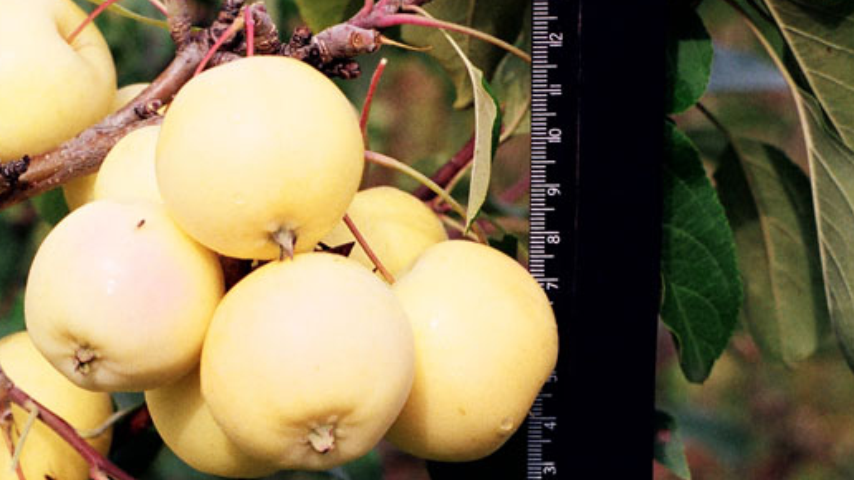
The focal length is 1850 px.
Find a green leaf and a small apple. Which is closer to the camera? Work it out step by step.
Green leaf: pixel (833, 115), depth ~ 42.3 cm
Small apple: pixel (472, 350), depth ~ 35.3 cm
Comparison: 35.3 < 42.3
Closer: small apple
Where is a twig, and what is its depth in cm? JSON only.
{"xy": [10, 393], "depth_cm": 38.8}
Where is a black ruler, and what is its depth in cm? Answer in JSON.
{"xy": [598, 239], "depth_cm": 39.6}
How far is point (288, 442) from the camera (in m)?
0.343
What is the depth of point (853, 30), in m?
0.412
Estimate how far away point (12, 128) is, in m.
0.399
